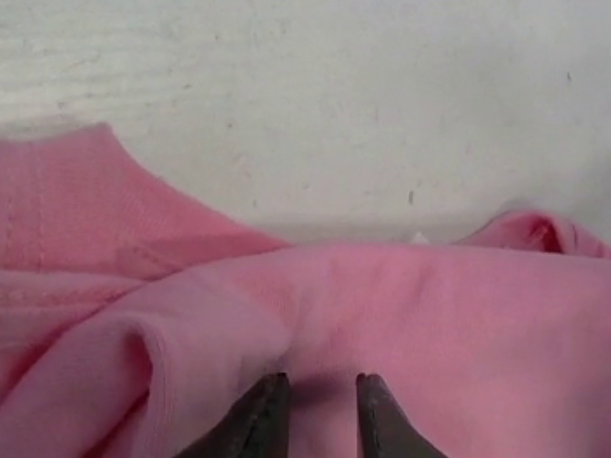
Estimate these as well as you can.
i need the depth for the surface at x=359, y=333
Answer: It's about 16.1 centimeters away.
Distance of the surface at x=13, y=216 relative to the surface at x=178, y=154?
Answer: That's roughly 3.8 centimeters.
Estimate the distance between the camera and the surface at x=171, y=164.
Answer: I'd say 14.4 centimeters.
